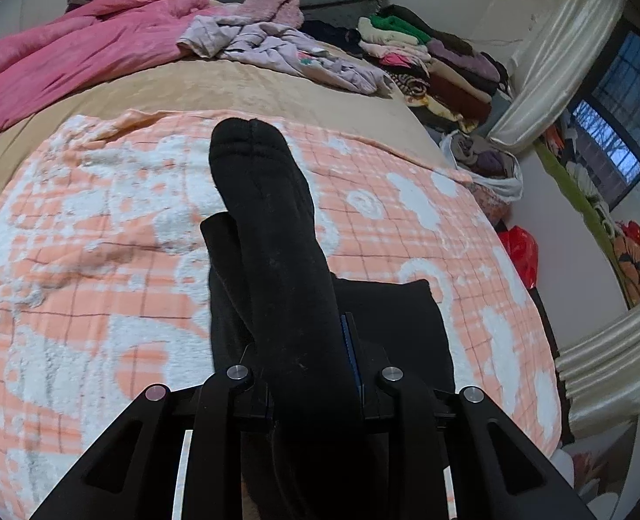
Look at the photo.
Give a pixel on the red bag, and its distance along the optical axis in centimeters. x=520, y=255, 118.6 centimetres
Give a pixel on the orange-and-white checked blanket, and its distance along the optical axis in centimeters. x=95, y=263, 19.1 centimetres
